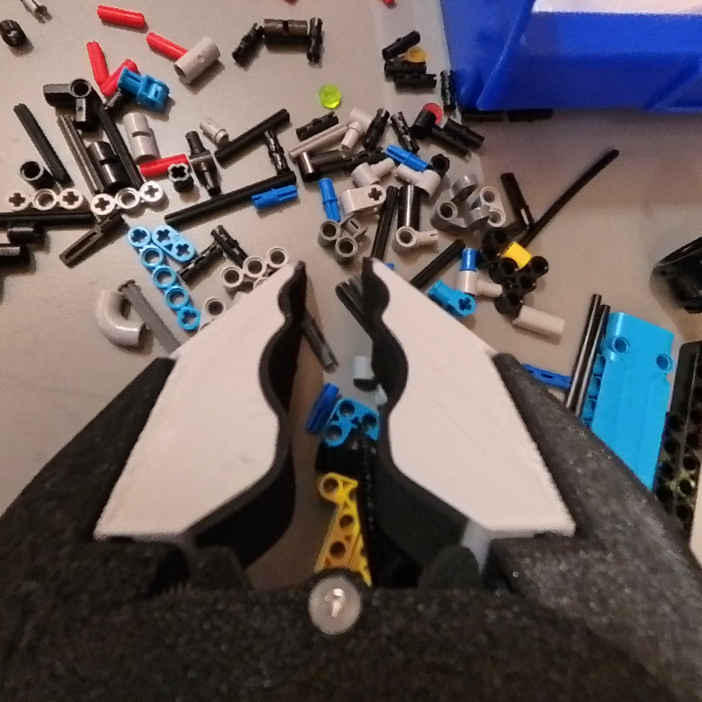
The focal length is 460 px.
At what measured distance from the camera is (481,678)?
0.049 meters

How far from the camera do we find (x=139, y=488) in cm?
7.0

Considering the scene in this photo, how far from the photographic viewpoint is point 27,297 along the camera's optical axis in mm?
142

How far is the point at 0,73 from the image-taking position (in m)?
0.148

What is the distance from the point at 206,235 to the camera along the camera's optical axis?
0.153 metres

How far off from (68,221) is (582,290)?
0.181m

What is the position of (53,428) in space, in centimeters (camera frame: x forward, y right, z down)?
(13.9, -9.0, 2.2)

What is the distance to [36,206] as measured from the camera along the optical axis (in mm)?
141

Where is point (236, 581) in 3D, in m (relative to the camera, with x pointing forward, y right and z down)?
(0.059, -0.014, 0.028)

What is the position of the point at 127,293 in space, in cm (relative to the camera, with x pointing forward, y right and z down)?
(14.1, -7.0, -1.9)

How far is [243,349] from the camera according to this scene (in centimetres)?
9.6

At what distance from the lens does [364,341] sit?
15.6 centimetres

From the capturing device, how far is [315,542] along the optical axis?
14.6 cm
